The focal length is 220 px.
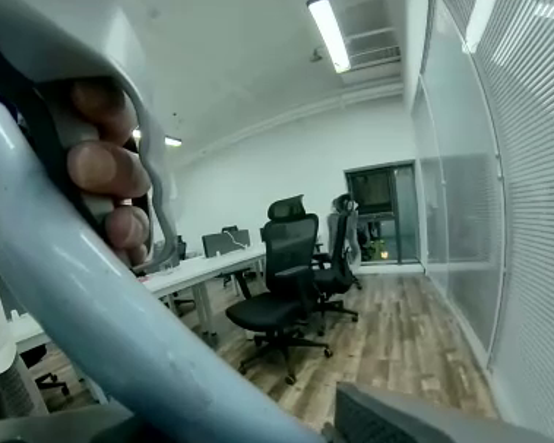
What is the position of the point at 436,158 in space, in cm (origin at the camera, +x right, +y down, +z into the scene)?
(171.2, -76.4, 217.6)

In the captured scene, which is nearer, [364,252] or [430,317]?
[430,317]

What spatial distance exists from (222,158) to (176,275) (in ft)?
12.361

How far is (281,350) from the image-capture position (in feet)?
4.516

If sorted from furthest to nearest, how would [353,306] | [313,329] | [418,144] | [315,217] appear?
[418,144]
[353,306]
[313,329]
[315,217]

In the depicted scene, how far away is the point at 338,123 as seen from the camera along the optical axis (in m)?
3.820

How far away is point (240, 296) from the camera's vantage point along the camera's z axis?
3350 millimetres

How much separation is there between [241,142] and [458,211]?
12.976 ft

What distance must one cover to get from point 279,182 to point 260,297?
298.3 centimetres

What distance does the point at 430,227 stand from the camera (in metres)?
2.783

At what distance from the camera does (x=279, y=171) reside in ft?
14.027

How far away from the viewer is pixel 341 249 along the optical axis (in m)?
1.883

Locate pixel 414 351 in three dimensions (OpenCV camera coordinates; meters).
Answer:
(1.022, 0.881, 1.259)

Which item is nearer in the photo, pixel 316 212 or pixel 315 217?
pixel 315 217

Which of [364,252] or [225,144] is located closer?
[364,252]

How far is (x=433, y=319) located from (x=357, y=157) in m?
2.867

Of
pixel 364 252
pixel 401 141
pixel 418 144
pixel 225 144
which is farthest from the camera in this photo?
pixel 225 144

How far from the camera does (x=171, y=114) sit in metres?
3.966

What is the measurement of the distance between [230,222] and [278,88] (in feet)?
8.955

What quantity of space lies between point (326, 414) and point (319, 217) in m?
3.395

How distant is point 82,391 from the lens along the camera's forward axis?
3.477ft

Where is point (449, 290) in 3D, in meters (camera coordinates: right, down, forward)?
(1.797, 0.606, 1.874)

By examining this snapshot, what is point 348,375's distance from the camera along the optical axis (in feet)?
3.786
